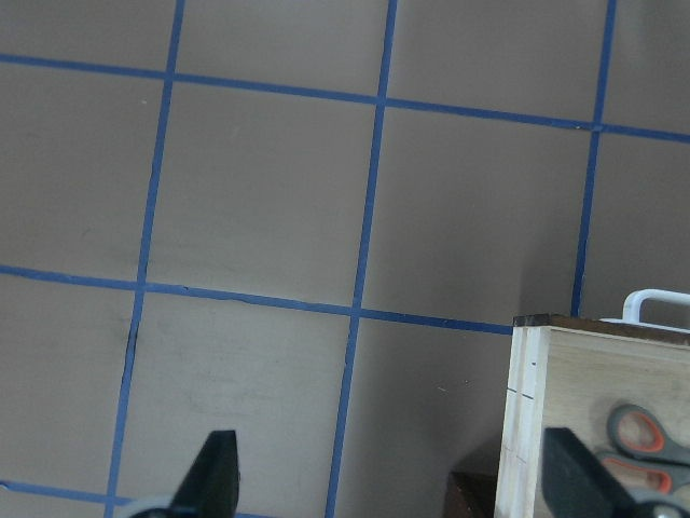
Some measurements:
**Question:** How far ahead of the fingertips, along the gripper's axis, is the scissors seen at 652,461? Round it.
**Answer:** 10in

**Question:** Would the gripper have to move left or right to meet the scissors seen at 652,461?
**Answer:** right

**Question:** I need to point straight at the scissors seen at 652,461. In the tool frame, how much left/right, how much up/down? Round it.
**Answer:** right: 10in, then down: 6in

